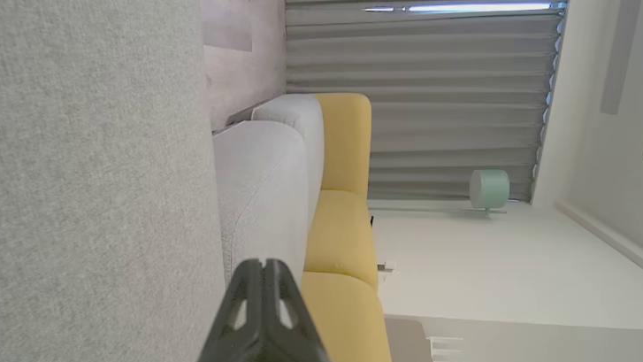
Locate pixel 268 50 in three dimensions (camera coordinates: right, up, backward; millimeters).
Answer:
(-336, 798, -2779)

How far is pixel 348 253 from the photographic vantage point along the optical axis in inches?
76.37

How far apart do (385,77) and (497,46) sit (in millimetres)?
844

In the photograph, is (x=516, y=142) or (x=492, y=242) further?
(x=516, y=142)

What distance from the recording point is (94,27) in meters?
0.18

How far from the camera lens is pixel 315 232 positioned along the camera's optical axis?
7.002ft

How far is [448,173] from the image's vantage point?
12.622 feet

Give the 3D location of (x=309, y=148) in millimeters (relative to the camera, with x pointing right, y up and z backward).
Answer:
(-55, 132, -1838)

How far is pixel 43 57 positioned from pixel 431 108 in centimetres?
373.7

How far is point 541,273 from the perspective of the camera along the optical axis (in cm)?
253.1

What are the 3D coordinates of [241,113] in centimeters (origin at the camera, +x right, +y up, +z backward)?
(-35.7, 29.8, -195.4)

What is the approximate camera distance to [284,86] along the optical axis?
3.46m

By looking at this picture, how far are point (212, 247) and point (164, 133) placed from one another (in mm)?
136

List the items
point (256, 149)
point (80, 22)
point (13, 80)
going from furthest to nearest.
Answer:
point (256, 149) > point (80, 22) > point (13, 80)

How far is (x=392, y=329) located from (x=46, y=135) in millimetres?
1933

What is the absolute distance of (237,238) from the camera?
0.63 m

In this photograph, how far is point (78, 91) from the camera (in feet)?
0.54

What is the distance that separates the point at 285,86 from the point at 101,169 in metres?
3.50

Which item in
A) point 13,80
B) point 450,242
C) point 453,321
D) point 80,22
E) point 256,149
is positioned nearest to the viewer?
point 13,80

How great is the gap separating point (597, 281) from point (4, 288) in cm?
287.5

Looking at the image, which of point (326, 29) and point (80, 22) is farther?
point (326, 29)

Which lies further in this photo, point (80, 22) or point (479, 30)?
point (479, 30)

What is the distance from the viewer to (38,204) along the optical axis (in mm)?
138
